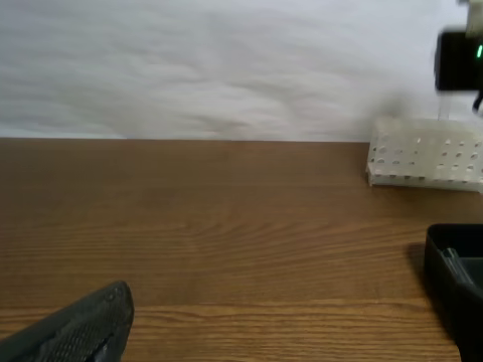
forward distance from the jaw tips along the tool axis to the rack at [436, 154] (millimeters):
376
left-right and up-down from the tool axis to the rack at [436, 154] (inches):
right 8, then down 4
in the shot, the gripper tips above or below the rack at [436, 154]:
below
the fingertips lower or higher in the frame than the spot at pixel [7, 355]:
higher
